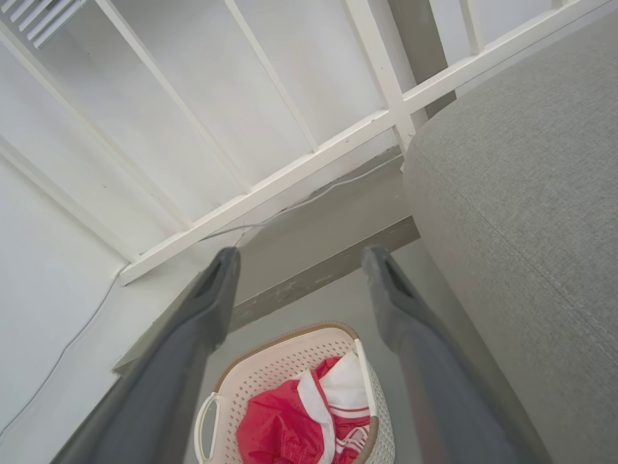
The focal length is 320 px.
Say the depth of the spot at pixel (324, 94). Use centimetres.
93.3 cm
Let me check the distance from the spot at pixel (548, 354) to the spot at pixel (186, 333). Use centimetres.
25.4 cm
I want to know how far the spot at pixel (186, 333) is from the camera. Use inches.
2.9 in
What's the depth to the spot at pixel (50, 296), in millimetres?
759 mm
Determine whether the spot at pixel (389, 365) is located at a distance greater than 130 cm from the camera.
nope
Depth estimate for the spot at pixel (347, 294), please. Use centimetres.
74.0 cm
